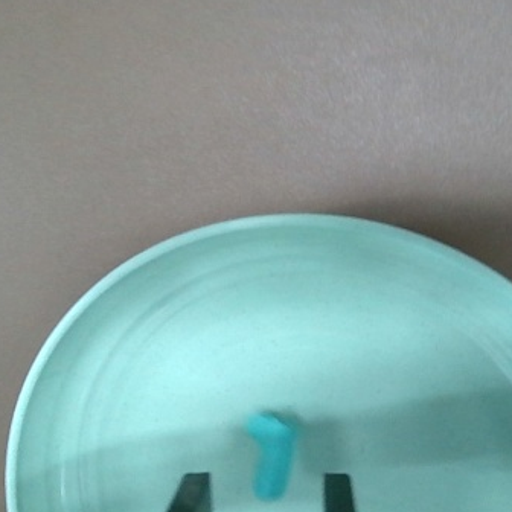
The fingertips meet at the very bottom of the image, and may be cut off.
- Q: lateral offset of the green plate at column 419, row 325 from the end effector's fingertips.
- 4.6 centimetres right.
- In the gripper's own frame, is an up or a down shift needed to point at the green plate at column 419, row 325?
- Up.
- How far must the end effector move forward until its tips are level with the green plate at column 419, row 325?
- ~1.9 centimetres.
